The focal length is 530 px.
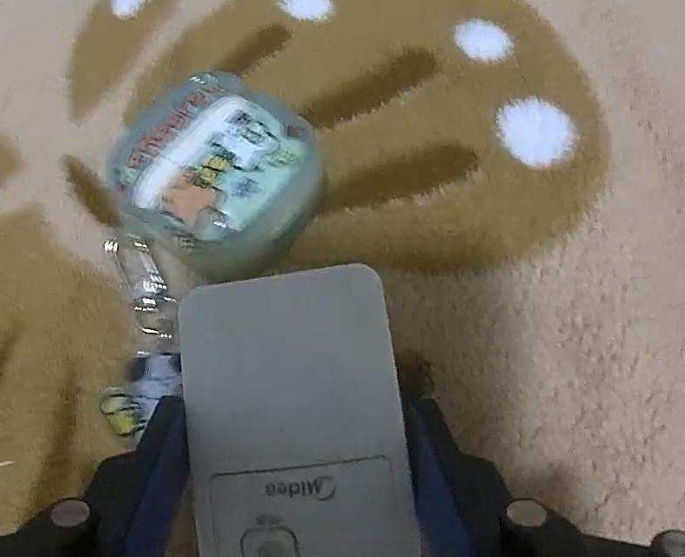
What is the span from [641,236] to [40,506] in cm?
19.5

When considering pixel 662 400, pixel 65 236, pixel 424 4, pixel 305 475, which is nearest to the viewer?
pixel 305 475

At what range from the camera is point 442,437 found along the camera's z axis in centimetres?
10.1

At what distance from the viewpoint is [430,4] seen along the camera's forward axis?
0.192 metres

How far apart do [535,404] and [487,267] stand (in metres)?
0.041

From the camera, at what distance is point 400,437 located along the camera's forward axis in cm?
11.1

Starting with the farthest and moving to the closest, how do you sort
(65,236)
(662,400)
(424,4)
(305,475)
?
(424,4) > (65,236) > (662,400) > (305,475)

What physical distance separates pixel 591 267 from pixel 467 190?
0.145 ft

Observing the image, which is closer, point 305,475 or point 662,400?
point 305,475

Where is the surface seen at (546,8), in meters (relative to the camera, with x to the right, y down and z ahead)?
(0.088, -0.112, 0.193)

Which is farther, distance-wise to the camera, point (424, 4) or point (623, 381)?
point (424, 4)

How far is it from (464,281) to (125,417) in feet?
0.329

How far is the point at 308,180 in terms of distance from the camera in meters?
0.142

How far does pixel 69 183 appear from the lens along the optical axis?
0.162 m

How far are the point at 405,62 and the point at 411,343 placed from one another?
102 mm

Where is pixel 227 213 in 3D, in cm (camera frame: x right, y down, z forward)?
(-2.9, -1.7, 13.5)

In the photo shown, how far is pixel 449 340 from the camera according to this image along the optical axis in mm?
140

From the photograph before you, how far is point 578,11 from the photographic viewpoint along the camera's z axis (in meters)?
0.192

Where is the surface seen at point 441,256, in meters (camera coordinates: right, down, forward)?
(0.028, -0.006, 0.150)

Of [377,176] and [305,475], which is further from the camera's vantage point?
[377,176]

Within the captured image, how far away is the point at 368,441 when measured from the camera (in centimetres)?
11.1

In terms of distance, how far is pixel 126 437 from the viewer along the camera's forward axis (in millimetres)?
130

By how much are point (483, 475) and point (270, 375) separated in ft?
0.173
